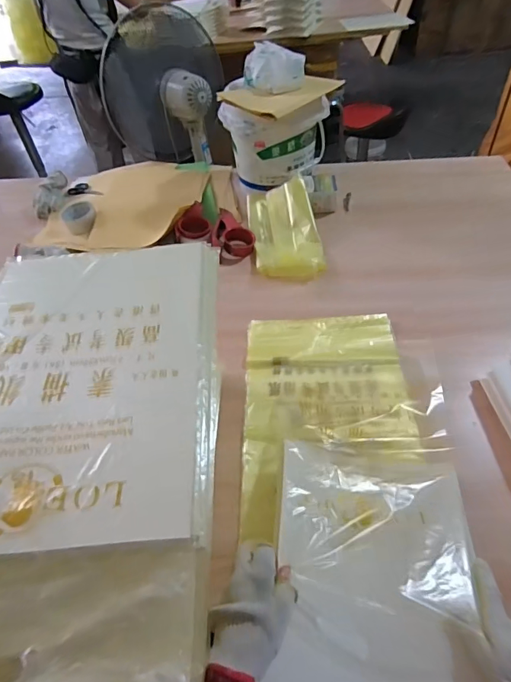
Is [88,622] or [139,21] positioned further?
[139,21]

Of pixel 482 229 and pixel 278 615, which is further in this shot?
pixel 482 229

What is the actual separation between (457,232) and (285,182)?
0.440 meters

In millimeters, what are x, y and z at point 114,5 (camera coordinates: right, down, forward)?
(-641, -1527, 1925)

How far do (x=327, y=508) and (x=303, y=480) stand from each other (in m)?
0.049

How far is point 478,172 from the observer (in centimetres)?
102.7

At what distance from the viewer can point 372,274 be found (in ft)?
3.522

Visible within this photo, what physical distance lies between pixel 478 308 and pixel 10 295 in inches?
36.32

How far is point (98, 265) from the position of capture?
555 millimetres

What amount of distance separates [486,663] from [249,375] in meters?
0.504

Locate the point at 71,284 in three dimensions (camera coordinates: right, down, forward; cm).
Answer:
(-22.9, -7.0, 52.5)

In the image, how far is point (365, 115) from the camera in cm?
197.0

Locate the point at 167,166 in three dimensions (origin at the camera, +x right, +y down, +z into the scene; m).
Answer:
(-0.278, -0.549, 1.335)

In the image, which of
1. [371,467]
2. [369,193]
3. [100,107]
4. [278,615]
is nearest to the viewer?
[278,615]

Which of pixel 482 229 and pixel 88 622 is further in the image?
pixel 482 229

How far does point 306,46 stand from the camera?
222.2cm

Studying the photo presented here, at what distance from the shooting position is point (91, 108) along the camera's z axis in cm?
226.0

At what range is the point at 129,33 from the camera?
6.643 feet

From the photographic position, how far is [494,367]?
71.3 cm

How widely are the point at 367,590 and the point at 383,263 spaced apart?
77.3 cm

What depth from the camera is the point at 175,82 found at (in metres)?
1.250

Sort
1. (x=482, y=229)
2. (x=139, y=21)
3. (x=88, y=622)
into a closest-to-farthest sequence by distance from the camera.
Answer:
1. (x=88, y=622)
2. (x=482, y=229)
3. (x=139, y=21)
